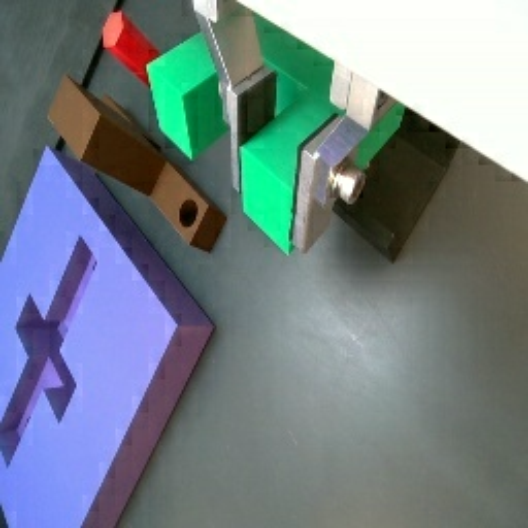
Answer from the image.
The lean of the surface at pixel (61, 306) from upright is 3°.
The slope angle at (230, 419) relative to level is 0°.
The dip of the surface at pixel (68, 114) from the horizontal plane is 1°.
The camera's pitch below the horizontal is 64°.
